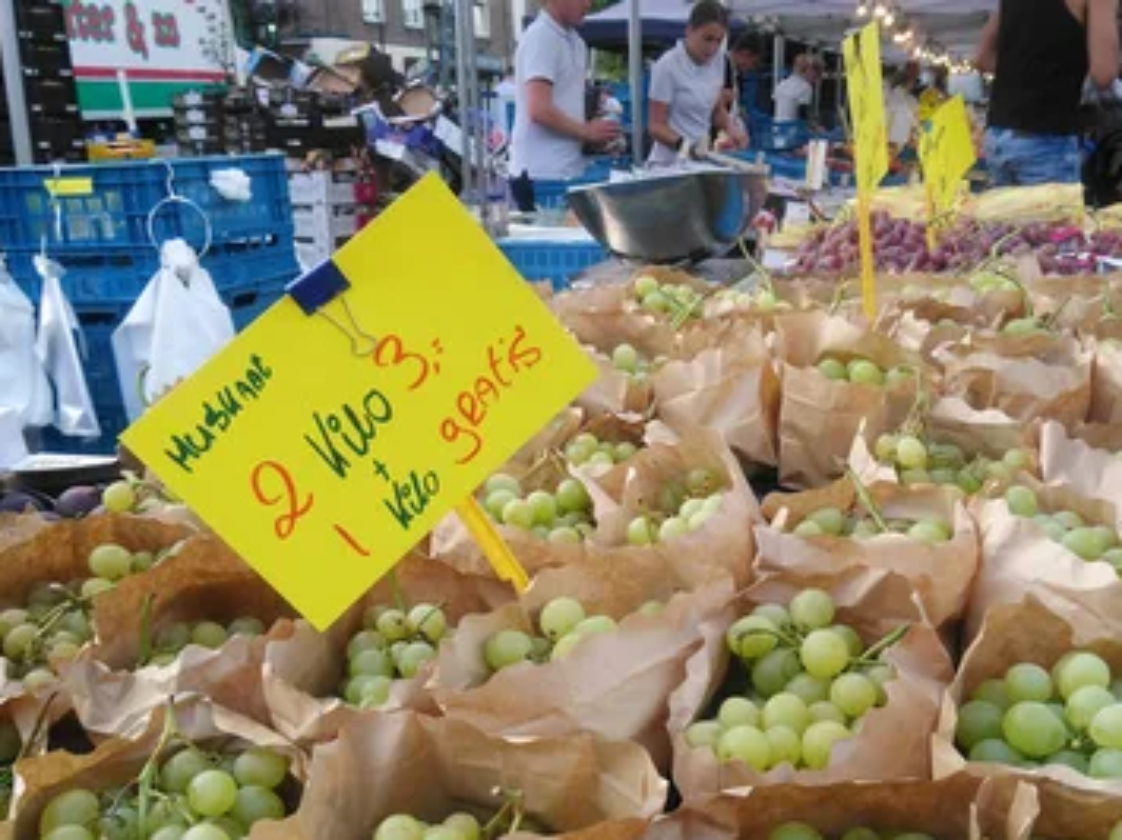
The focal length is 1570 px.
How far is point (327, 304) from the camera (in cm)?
123.2
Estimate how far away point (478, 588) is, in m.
1.406
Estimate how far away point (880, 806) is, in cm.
108.7
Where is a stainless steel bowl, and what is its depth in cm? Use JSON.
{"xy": [671, 213], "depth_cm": 262.4}
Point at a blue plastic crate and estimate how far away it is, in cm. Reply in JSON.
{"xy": [140, 203], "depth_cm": 304.2}
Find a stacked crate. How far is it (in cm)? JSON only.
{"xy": [134, 238], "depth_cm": 307.3}
